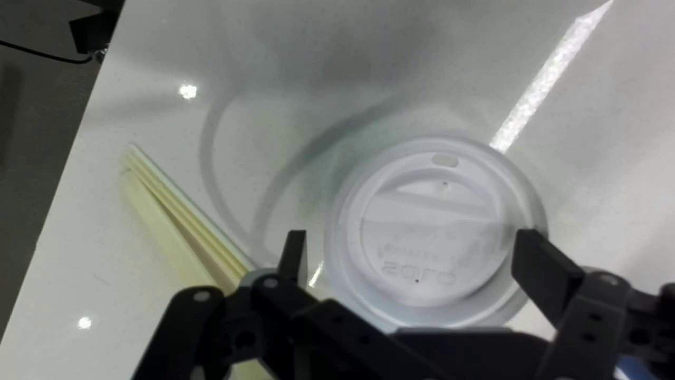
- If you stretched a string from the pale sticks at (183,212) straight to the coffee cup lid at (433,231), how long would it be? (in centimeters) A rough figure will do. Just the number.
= 12
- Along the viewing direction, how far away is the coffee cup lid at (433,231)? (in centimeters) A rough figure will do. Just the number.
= 17
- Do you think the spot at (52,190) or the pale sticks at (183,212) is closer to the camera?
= pale sticks at (183,212)
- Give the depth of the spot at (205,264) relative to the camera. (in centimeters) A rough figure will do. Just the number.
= 19
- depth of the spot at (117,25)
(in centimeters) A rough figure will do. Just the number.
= 17
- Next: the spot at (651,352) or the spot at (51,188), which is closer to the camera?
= spot at (651,352)
